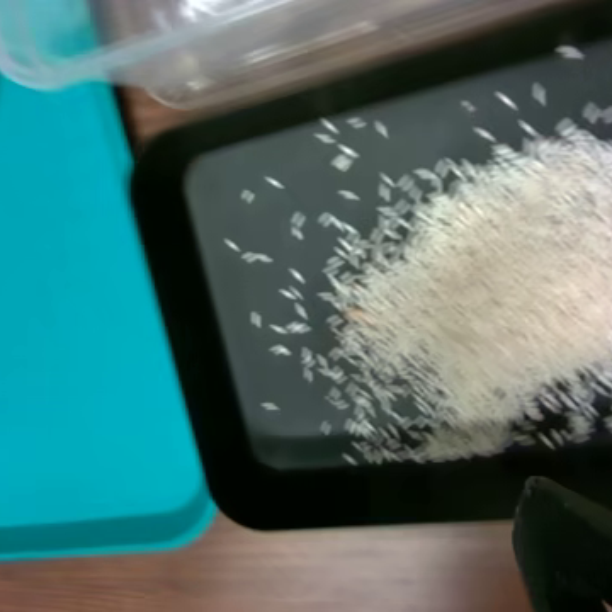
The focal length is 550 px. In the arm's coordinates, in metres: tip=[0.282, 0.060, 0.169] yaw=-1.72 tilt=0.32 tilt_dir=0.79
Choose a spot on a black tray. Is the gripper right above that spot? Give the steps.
Black tray: pixel (281, 481)
Where the gripper would land: (347, 294)
Offset right in the image ≈ -0.029 m
Offset up in the image ≈ -0.099 m
Image right, in the arm's axes = (cos(yaw), sin(yaw)) = (cos(-1.72), sin(-1.72)) = (-0.149, -0.989)
Image up, in the arm's axes = (-sin(yaw), cos(yaw)) = (0.989, -0.149)
Move = offset right · image right + offset up · image up = -0.029 · (-0.149, -0.989) + (-0.099) · (0.989, -0.149) = (-0.094, 0.043) m
Goal = tip + move = (0.282, 0.060) + (-0.094, 0.043) = (0.188, 0.103) m
Distance to move = √((-0.094)² + 0.043²) = 0.103 m
Lined up (within 0.02 m)? 0.103 ≥ 0.02, so no
